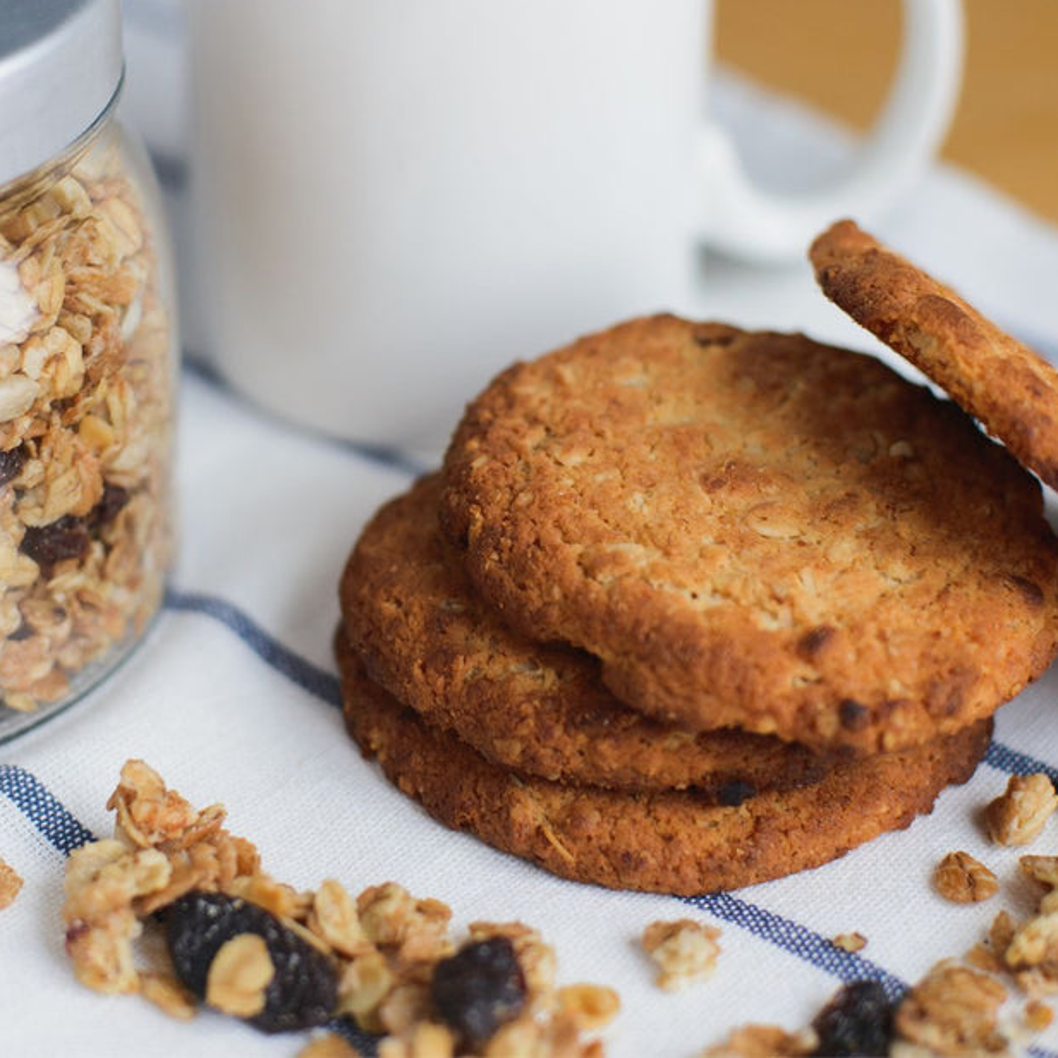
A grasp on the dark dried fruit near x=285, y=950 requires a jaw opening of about 1.2 cm.
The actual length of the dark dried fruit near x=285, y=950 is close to 2.3 cm.
